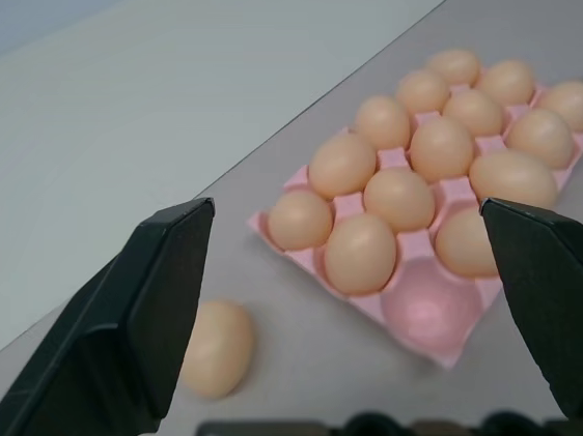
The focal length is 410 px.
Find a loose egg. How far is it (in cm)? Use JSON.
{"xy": [218, 348], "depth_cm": 19.2}
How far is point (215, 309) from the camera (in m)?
0.202
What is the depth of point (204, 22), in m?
0.491
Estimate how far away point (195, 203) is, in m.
0.094
